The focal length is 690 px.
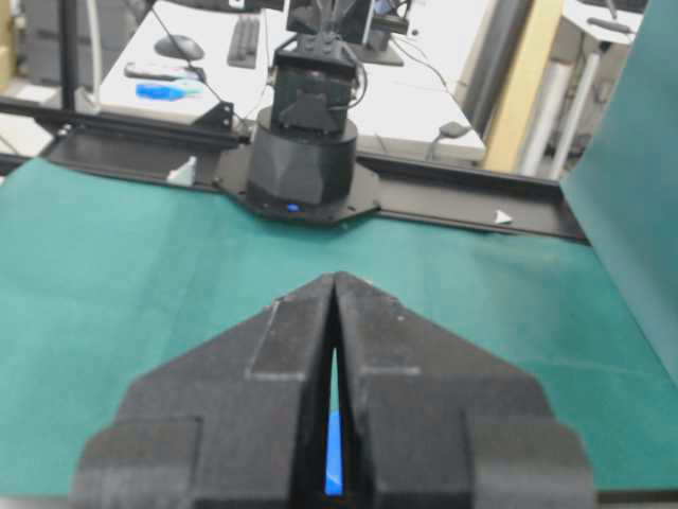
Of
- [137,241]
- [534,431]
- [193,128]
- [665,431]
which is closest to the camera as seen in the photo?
[534,431]

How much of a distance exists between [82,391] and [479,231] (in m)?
0.515

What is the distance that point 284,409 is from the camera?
84 millimetres

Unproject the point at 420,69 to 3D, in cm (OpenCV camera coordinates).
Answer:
(18.7, -42.5, 149.9)

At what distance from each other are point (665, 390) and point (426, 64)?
42.19 inches

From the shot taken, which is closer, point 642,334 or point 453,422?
point 453,422

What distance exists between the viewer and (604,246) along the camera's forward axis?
2.649 feet

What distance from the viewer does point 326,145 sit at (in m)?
0.746

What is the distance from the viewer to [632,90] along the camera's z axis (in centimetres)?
75.2

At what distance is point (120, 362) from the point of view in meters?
0.537

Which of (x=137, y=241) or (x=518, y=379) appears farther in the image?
(x=137, y=241)

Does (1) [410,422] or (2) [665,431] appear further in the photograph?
(2) [665,431]

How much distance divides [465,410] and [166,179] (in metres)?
0.781

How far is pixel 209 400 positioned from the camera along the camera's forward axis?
8.5 centimetres

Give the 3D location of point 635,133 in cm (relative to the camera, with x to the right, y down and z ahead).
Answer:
(32.6, -14.3, 74.6)

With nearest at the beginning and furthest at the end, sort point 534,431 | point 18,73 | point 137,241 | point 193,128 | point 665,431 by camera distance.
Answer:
point 534,431 < point 665,431 < point 137,241 < point 193,128 < point 18,73

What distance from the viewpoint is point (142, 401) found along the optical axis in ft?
0.273

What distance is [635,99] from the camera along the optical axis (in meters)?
0.748

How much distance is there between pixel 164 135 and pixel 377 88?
52.5 cm

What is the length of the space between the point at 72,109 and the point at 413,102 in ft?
2.028

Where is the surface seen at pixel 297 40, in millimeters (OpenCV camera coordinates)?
(-38, -231, 711)

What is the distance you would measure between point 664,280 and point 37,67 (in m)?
2.740

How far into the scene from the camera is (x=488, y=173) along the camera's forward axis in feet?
3.205
